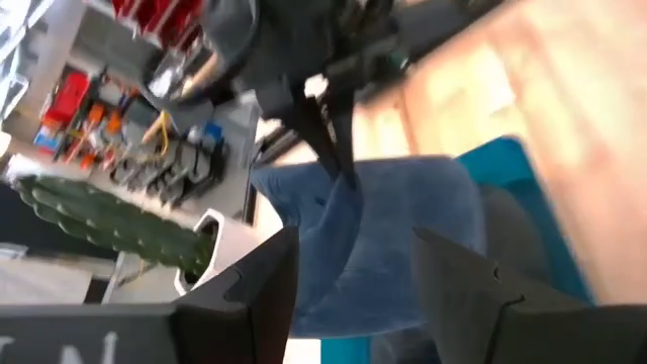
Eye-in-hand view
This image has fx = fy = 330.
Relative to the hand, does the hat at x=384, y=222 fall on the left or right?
right

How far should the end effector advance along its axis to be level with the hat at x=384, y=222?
~0.110 m

